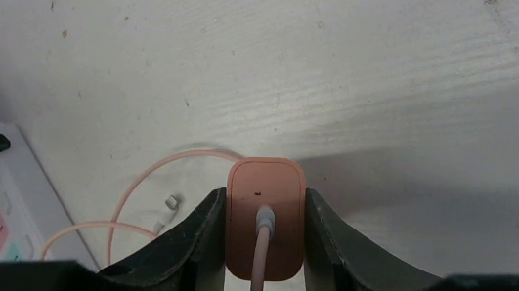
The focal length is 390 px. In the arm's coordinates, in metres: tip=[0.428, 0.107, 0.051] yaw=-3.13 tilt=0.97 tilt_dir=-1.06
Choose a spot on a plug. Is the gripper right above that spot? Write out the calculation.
Plug: at (264, 205)
Where the gripper would land: (265, 198)
Error right in the picture ~ 0.007 m
Error up in the picture ~ 0.000 m
Picture right, in the arm's axes = (cos(yaw), sin(yaw)) = (cos(-3.13), sin(-3.13)) = (-1.000, -0.012)
Picture up, in the arm's axes = (-sin(yaw), cos(yaw)) = (0.012, -1.000)
Move = error right * picture right + error up * picture up = 0.007 * (-1.000, -0.012) + 0.000 * (0.012, -1.000) = (-0.007, 0.000) m
Target = tip + move = (0.428, 0.107) + (-0.007, 0.000) = (0.421, 0.107) m
Distance to move = sqrt((-0.007)**2 + 0.000**2) = 0.007 m
Lined up (within 0.02 m)? 0.007 < 0.02, so yes
